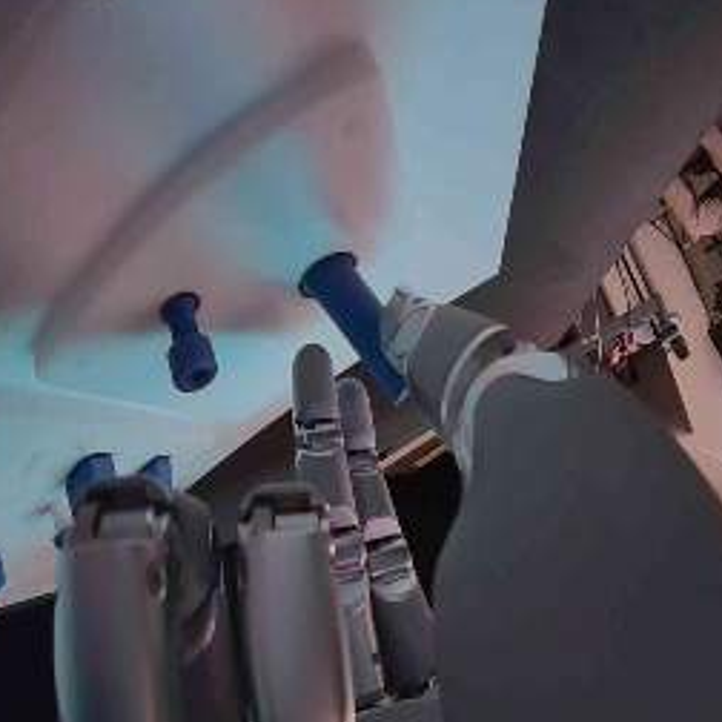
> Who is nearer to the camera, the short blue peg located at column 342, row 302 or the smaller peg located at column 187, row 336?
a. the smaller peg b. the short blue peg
a
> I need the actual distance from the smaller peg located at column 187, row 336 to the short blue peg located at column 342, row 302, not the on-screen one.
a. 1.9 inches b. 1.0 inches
a
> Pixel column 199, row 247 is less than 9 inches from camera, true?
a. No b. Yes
b
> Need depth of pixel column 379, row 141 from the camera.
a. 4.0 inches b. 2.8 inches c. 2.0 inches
a
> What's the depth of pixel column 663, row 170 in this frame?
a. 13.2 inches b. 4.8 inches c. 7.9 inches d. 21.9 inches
c
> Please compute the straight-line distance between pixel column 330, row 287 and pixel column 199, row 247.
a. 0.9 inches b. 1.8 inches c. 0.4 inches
b
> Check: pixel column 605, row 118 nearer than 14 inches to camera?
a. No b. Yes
b
